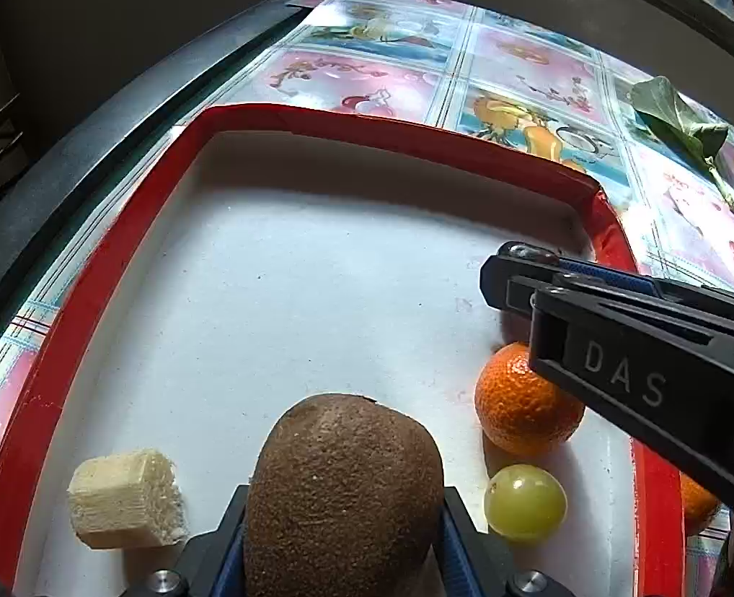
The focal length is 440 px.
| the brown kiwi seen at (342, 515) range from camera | 8 cm. |
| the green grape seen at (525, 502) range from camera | 11 cm. |
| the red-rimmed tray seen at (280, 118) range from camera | 20 cm. |
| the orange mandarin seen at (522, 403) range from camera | 12 cm. |
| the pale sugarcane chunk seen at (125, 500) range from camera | 9 cm. |
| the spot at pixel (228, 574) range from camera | 7 cm. |
